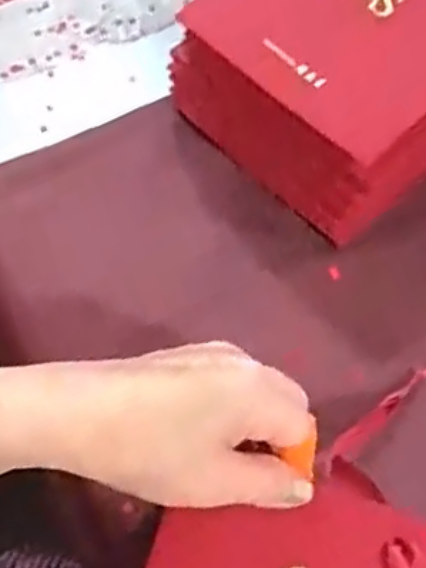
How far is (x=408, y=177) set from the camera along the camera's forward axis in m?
0.477

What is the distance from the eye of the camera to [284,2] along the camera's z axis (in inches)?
18.26

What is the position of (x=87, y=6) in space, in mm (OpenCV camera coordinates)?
(-85, -183, 573)

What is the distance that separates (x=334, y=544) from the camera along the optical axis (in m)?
0.349

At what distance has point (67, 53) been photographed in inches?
21.89

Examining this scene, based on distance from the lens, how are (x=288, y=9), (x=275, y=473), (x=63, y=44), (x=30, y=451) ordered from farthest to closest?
(x=63, y=44)
(x=288, y=9)
(x=275, y=473)
(x=30, y=451)

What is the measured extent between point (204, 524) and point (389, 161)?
21.7 cm

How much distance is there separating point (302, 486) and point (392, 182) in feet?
0.634

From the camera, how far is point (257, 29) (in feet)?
1.504

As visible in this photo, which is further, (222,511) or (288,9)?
(288,9)

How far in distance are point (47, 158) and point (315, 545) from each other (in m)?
0.284

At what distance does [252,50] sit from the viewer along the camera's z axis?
17.76 inches

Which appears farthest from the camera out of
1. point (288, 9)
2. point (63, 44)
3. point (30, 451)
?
point (63, 44)

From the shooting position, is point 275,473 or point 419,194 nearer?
point 275,473

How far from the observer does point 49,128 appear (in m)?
0.518

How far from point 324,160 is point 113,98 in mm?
160

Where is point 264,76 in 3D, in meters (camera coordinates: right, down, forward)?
(0.026, -0.105, 0.442)

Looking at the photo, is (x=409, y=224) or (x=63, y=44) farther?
(x=63, y=44)

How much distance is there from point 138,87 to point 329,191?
0.540 ft

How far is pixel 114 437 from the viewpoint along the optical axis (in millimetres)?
301

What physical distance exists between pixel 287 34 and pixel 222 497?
0.843 feet

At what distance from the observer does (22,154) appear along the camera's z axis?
19.90 inches

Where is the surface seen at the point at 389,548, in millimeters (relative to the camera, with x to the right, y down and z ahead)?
(77, 115, 345)
